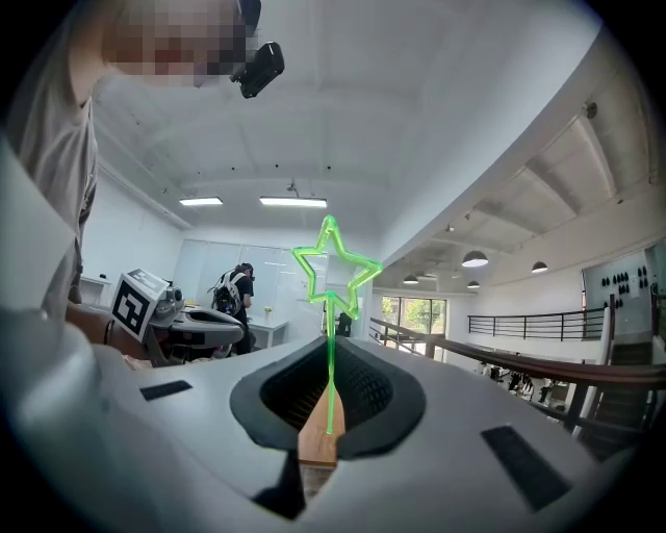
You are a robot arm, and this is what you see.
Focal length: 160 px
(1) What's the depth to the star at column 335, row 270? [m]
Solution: 5.04
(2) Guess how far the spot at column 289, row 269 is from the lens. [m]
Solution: 3.45
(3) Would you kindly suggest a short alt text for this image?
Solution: A green star-shaped outline on a stick stands upright in front of a gripper in a bright white room.
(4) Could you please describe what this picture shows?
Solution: A wide-angle view from a gripper shows a green star outline on a stick, with a person close by on the left, another person wearing a backpack in the background, and a white room with a railing on the right.
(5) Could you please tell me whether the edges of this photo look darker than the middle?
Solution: Yes, the corners fade to black around the wide, fisheye-style view.
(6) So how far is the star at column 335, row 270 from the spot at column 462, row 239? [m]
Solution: 4.15
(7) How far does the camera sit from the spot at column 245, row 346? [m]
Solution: 1.65
